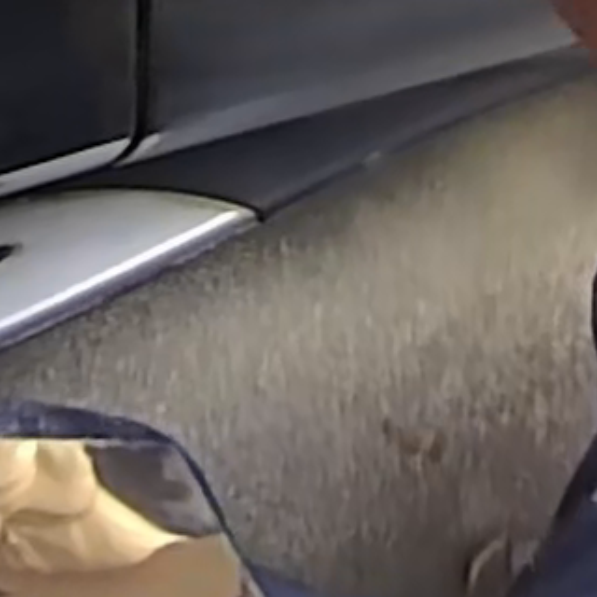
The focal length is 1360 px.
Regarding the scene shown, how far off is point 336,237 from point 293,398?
0.111 meters

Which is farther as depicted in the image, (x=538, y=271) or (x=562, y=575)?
(x=538, y=271)

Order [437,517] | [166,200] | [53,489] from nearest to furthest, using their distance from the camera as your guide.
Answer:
[53,489] → [166,200] → [437,517]

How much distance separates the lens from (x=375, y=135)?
24.22 inches

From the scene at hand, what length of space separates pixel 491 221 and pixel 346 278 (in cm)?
10.3

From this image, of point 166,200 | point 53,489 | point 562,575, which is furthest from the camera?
point 166,200

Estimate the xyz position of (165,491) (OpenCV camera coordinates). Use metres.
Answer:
(-0.023, 0.034, 0.237)

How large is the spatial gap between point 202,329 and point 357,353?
0.104 metres

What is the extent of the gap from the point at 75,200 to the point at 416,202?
0.349 meters

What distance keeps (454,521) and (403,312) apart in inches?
5.50

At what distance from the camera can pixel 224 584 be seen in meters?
0.254

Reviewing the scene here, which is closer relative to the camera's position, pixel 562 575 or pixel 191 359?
pixel 562 575

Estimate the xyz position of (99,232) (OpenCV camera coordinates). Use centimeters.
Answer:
(-9.2, -3.1, 62.5)

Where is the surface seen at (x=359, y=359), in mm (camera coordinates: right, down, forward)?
(40, 40, 903)

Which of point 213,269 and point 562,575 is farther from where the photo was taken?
point 213,269

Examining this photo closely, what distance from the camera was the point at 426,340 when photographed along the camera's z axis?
0.905 m

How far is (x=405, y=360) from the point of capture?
35.55 inches

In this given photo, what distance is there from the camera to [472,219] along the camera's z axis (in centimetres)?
91.2

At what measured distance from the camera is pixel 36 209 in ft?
2.025

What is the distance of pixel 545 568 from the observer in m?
0.572

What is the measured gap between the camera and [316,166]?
62.1 centimetres

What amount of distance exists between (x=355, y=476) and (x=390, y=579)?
0.227ft

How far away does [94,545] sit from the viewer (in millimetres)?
242
